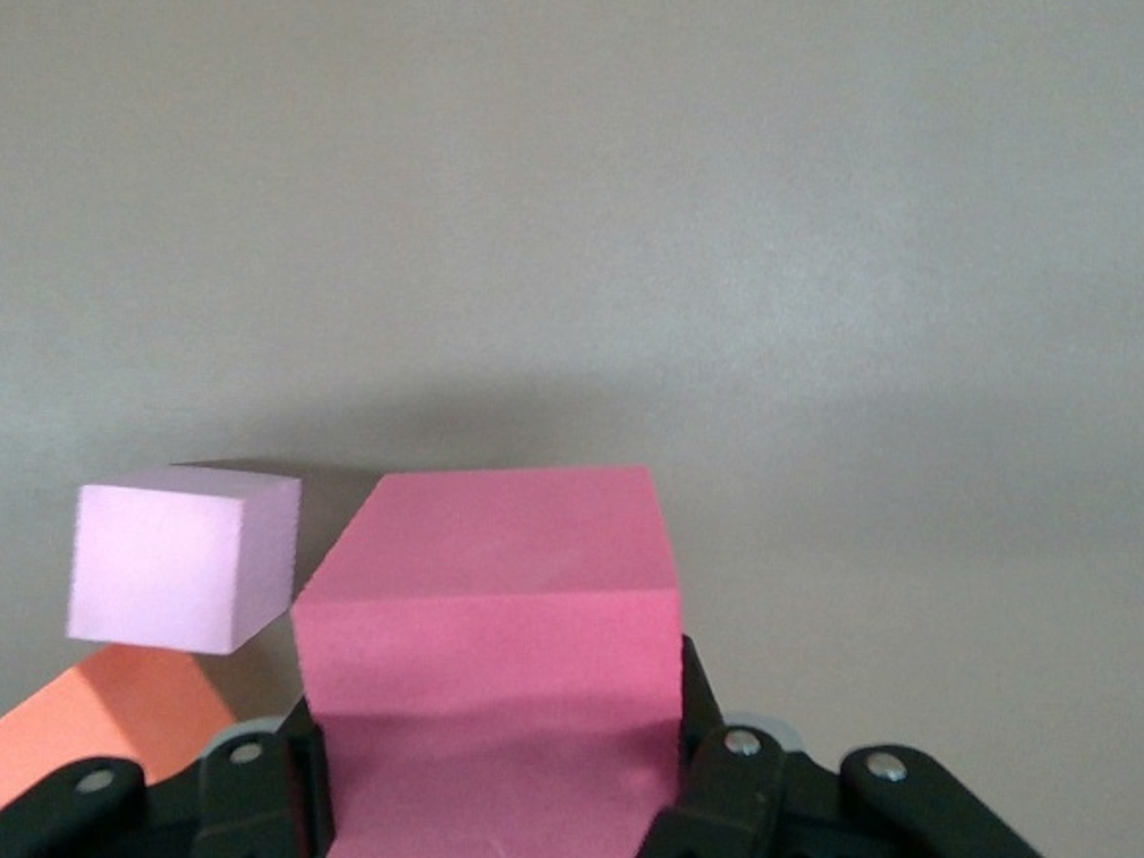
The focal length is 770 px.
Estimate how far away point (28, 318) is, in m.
0.345
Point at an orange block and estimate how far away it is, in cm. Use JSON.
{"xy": [143, 705], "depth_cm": 30.4}
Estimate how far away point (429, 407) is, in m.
0.338
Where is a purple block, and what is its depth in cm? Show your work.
Pixel: (182, 567)
Endpoints: (76, 548), (292, 568)
Apparent size = sqrt((292 - 76)^2 + (568 - 548)^2) = 217 px
Real size: about 8.2 cm
Distance = focal length * real size / apparent size = 770 * 8.2 / 217 = 29.1 cm
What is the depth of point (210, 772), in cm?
10.8
